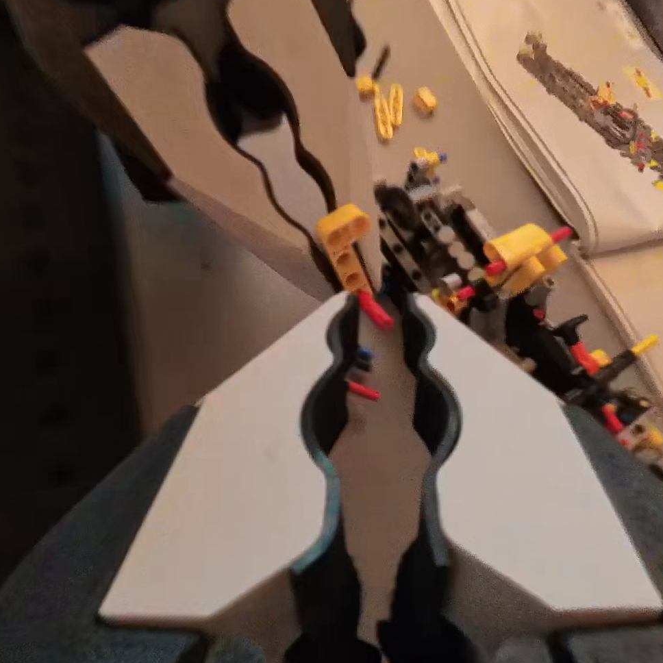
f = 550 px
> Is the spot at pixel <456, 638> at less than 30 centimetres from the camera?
yep
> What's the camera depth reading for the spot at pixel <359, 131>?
17.3 centimetres
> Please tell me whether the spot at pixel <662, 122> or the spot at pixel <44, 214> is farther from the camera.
the spot at pixel <662, 122>
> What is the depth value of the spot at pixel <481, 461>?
8.1 centimetres
